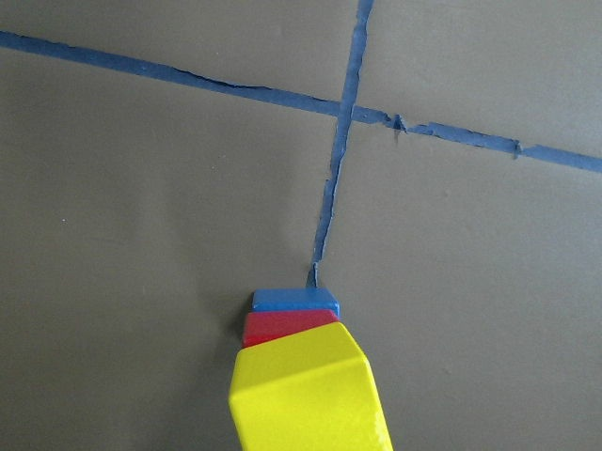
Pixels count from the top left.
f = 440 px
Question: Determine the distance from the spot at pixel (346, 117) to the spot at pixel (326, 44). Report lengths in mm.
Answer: 50

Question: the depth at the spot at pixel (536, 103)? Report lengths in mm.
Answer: 309

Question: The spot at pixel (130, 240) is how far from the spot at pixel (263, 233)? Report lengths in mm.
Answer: 87

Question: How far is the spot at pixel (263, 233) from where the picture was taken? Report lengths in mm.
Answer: 294

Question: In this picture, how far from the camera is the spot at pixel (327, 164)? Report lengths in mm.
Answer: 296

